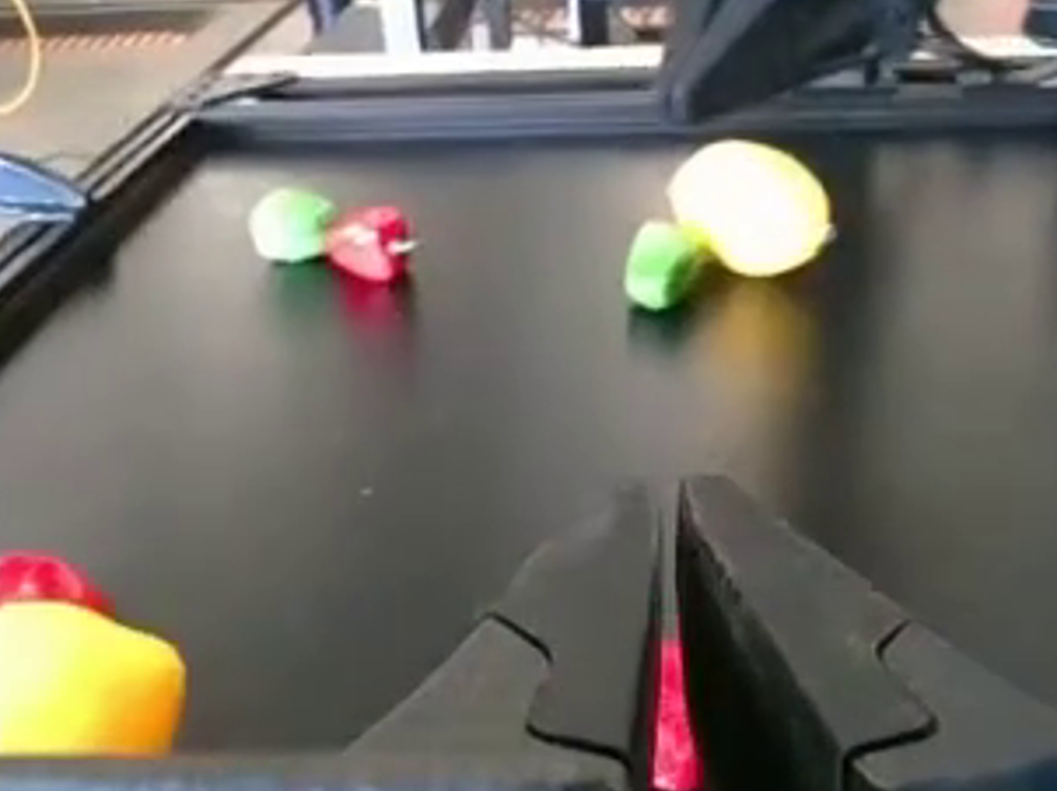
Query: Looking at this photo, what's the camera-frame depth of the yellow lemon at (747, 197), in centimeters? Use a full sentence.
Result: The distance between the lens and the yellow lemon at (747, 197) is 44.9 cm.
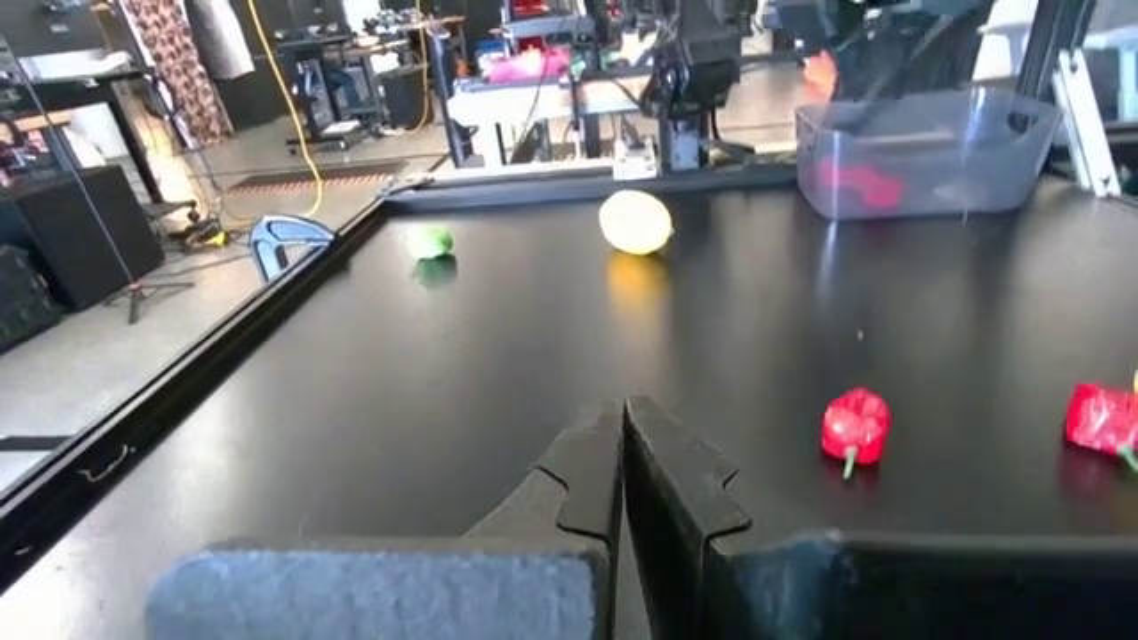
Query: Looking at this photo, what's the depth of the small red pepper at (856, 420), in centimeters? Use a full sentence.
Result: The distance between the lens and the small red pepper at (856, 420) is 26.2 cm.
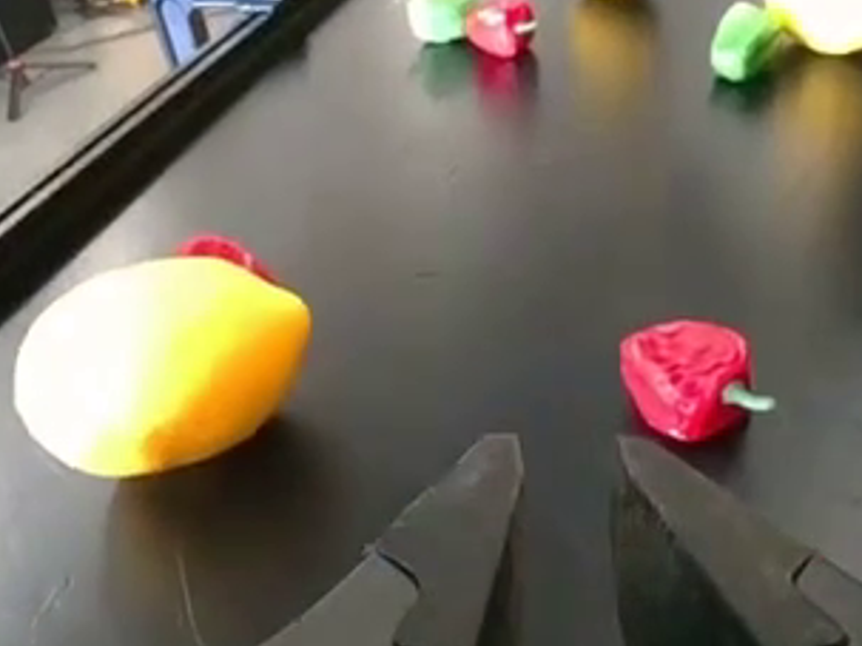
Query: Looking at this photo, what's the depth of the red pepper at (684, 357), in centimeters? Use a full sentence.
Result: The distance between the lens and the red pepper at (684, 357) is 24.5 cm.
